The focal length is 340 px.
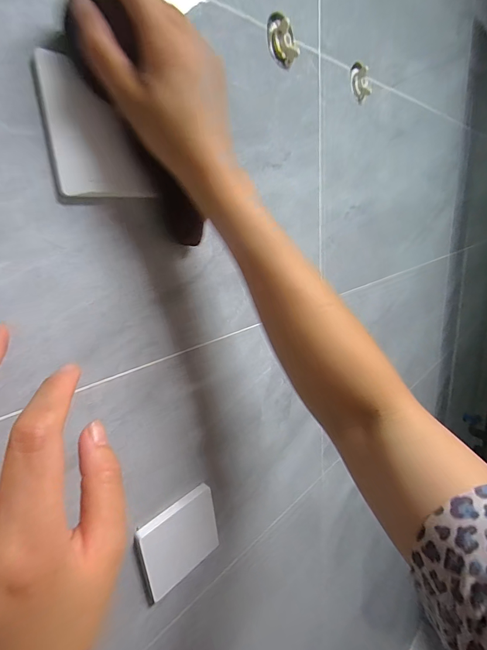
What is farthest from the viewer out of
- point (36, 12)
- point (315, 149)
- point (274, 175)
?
point (315, 149)

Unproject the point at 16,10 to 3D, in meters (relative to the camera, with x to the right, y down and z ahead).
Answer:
(-0.135, -0.188, 0.201)

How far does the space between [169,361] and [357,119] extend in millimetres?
432

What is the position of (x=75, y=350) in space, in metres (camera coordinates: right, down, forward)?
(-0.129, 0.019, 0.258)

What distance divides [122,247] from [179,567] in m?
0.329

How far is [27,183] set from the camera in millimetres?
220

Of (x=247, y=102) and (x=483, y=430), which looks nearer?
(x=247, y=102)

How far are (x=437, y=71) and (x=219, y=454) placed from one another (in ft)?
2.593

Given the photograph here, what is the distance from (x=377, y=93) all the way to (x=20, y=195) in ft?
1.660

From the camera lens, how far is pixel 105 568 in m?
0.146

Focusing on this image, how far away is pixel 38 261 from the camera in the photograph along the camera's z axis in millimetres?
232

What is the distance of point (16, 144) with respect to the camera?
0.693 ft

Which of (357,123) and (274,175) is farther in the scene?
(357,123)

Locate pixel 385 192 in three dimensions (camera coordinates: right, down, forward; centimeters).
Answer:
(24.3, -22.7, 57.6)

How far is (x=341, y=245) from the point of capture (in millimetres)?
496

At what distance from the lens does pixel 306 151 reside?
40.7 centimetres

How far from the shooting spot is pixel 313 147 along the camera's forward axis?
0.416 m

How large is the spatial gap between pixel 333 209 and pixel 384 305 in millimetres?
268

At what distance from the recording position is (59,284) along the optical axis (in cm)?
24.4

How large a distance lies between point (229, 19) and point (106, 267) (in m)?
0.250

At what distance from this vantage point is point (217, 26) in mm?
293

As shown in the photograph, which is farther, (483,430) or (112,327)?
(483,430)

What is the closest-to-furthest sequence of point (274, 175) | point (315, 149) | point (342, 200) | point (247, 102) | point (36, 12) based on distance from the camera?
point (36, 12) < point (247, 102) < point (274, 175) < point (315, 149) < point (342, 200)
